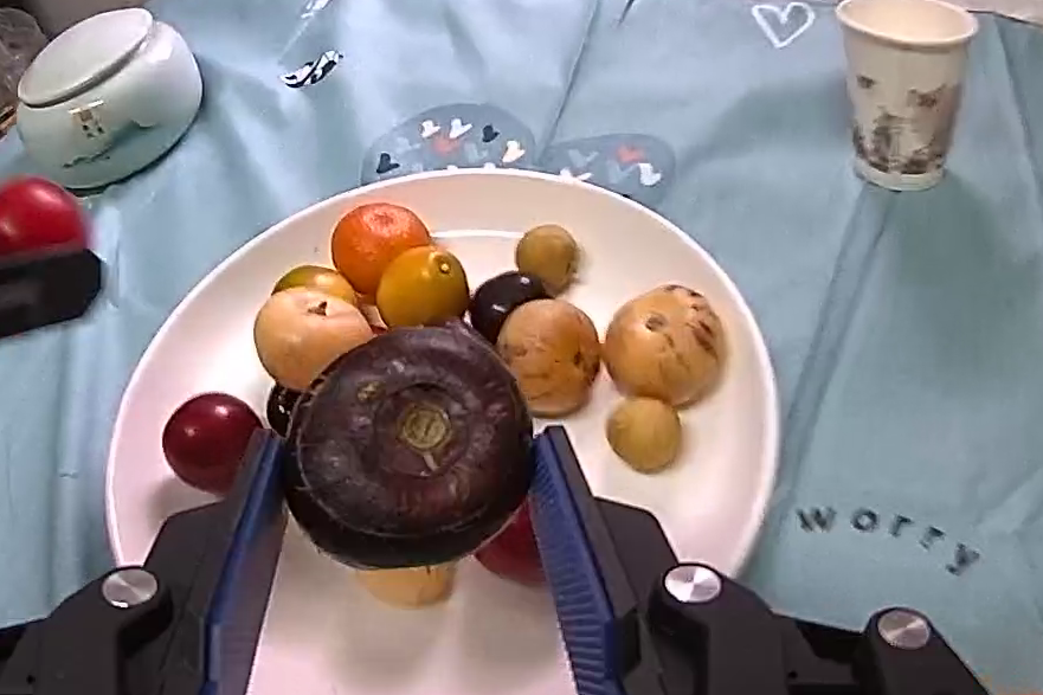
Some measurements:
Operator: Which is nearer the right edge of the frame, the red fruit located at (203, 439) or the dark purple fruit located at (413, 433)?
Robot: the dark purple fruit
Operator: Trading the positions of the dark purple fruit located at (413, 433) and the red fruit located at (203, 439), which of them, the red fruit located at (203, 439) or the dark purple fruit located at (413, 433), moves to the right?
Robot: the red fruit
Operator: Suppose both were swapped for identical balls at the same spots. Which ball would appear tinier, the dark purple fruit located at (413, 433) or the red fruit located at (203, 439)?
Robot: the red fruit
